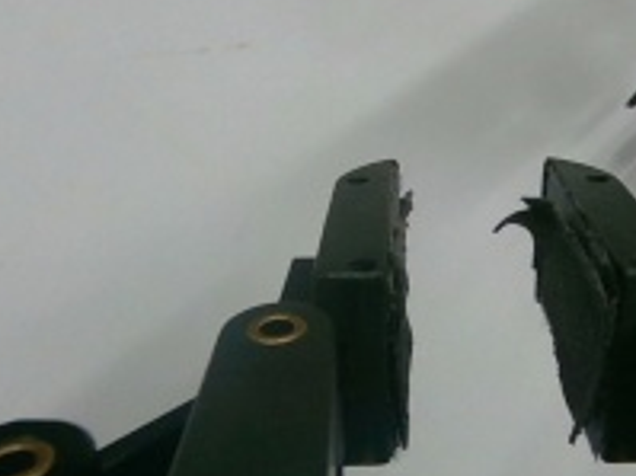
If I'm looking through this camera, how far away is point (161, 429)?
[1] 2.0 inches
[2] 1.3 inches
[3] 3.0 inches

3

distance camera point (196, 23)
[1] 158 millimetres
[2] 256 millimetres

2

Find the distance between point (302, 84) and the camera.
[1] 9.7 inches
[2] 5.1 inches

1

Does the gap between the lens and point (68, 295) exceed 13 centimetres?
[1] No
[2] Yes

2

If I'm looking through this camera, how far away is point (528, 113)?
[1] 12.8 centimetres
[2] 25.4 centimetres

2

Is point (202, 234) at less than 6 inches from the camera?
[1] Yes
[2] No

2

